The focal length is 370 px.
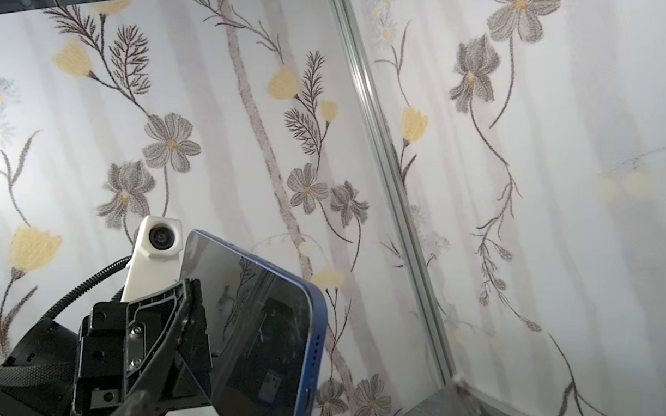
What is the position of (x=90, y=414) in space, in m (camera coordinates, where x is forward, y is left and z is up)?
(0.222, 0.155, -0.123)

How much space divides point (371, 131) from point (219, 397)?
75.3 centimetres

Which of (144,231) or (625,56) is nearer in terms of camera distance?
(144,231)

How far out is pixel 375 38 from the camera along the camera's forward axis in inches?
32.12

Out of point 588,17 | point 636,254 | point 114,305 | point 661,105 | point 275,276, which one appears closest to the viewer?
point 275,276

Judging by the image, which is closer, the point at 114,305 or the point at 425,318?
the point at 114,305

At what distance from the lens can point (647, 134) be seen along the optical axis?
49.3cm

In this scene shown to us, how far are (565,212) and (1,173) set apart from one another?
2.958 ft

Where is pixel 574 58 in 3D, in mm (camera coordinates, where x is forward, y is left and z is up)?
(531, -322, 190)

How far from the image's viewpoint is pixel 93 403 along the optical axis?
22.2 centimetres

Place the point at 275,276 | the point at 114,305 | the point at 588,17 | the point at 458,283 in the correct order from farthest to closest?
the point at 458,283, the point at 588,17, the point at 114,305, the point at 275,276

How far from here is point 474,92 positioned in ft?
2.185

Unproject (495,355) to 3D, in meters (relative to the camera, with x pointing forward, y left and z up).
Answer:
(0.811, -0.332, -0.286)

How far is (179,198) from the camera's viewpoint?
68.8 cm

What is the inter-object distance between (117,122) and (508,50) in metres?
0.669

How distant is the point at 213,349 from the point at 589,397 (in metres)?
0.708

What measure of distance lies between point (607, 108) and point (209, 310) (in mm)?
555

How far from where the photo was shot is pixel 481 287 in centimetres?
79.0

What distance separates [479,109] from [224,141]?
18.78 inches

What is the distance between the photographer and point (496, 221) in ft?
2.334

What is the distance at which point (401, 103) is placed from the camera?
31.95 inches

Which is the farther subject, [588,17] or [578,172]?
[578,172]

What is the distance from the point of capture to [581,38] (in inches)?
20.35
